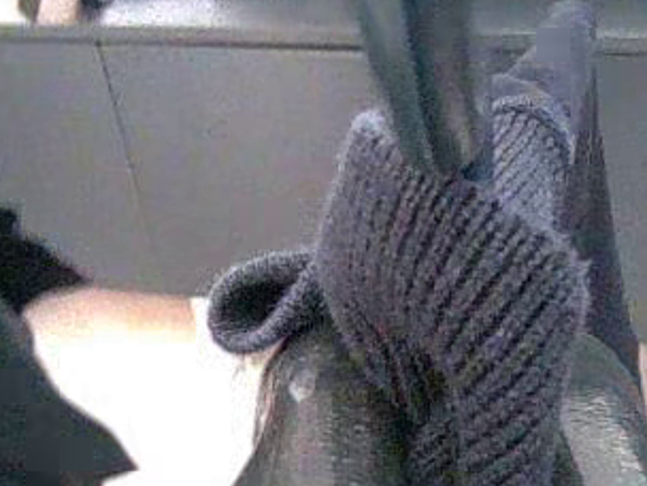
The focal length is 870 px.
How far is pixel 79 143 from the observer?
932 mm

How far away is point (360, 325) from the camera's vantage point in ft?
0.218

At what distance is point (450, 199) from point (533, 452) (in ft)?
0.061

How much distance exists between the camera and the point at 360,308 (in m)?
0.066

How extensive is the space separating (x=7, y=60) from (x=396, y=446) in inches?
36.19

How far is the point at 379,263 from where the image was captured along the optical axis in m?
0.063

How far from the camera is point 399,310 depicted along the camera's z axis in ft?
0.205

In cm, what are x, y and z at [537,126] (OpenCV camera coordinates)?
(2.0, -1.1, 8.0)

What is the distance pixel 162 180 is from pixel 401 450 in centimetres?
88.1

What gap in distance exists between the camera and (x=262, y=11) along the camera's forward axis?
0.816 m

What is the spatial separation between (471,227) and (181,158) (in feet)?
2.822

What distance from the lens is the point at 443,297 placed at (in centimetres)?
5.9

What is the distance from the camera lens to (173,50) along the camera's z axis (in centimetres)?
83.8

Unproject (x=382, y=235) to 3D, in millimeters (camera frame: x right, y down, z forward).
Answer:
(4, -1, 62)

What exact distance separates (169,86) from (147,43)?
0.144 ft

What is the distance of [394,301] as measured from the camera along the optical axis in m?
0.063

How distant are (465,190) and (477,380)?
0.013 meters

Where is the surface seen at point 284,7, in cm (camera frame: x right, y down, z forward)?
(-3.5, -21.8, 81.5)
